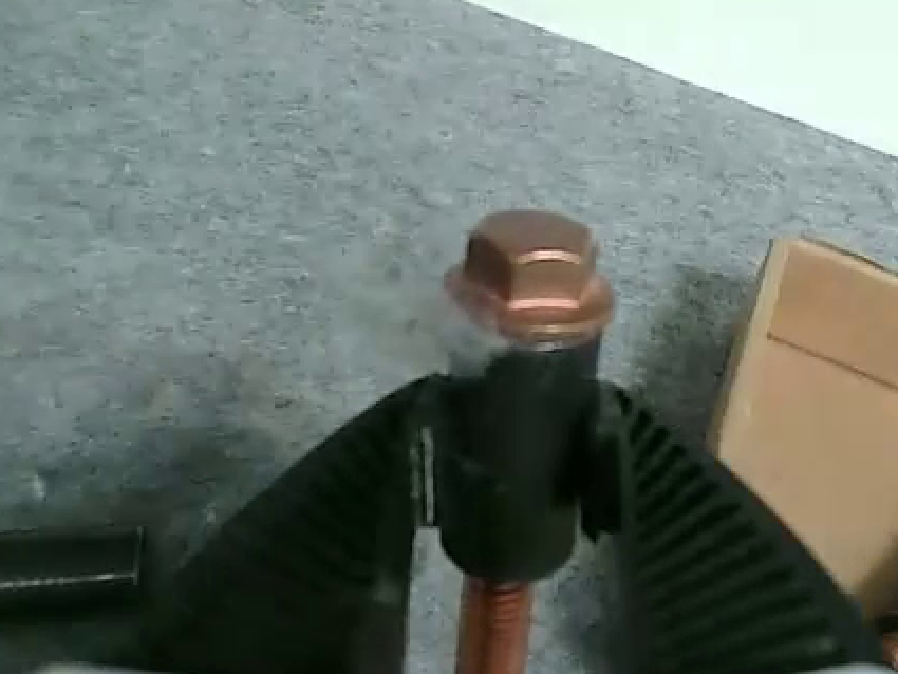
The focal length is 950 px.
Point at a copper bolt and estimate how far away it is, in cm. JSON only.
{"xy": [531, 273], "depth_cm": 11.2}
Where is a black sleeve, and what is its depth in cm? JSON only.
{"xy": [522, 455], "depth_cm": 11.8}
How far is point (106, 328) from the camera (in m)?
0.253
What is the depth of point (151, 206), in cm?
29.4
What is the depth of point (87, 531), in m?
0.196
